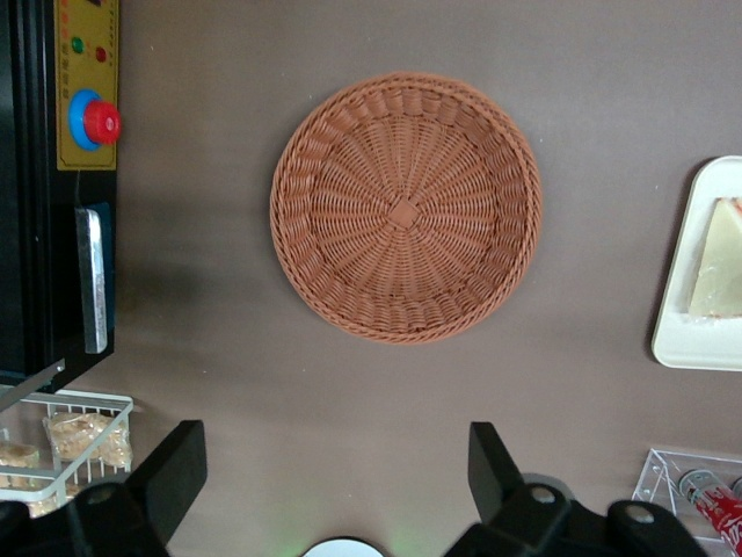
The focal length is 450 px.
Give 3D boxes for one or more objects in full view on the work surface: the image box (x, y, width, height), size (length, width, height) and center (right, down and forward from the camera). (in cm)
round wicker basket: [270, 73, 271, 270]; [28.6, 28.3, 6.0]; [3.6, -7.4, 51.6] cm

